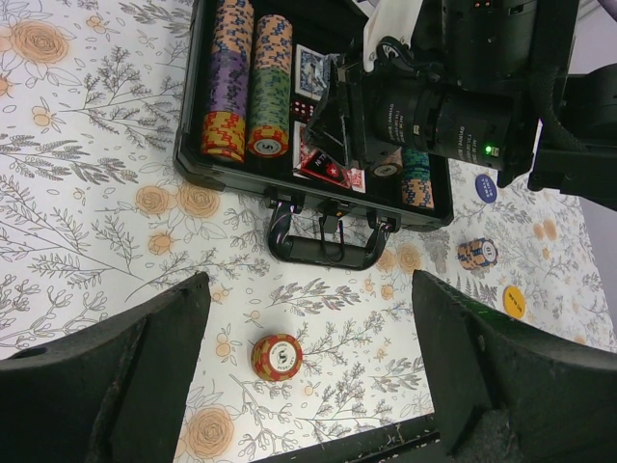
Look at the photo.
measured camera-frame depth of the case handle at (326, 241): 0.389 m
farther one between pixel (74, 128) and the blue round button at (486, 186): The blue round button at (486, 186)
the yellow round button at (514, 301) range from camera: 0.555 m
